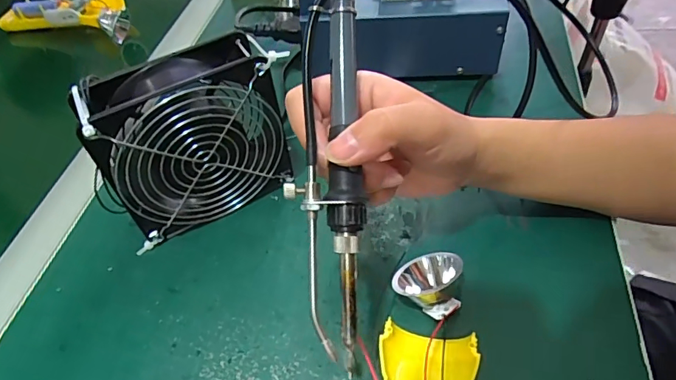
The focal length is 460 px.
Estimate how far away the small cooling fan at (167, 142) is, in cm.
33.0
